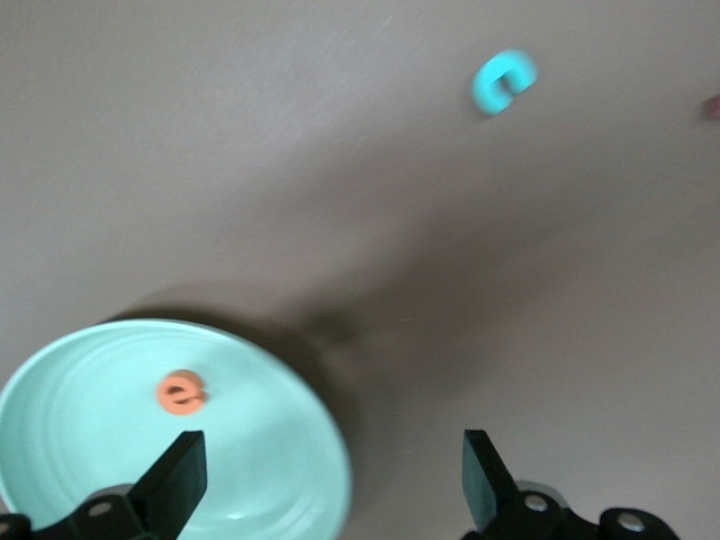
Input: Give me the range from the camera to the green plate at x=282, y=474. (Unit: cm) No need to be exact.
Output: It's 27 centimetres away.
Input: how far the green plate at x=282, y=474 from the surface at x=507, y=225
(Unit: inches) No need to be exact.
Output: Close to 8 inches.
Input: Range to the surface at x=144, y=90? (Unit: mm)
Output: It's roughly 205 millimetres from the lens.
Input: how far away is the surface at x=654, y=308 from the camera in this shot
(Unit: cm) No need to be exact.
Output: That's 24 centimetres.
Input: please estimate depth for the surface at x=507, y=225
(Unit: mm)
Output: Estimated at 227 millimetres.
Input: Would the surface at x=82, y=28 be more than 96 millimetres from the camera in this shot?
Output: yes
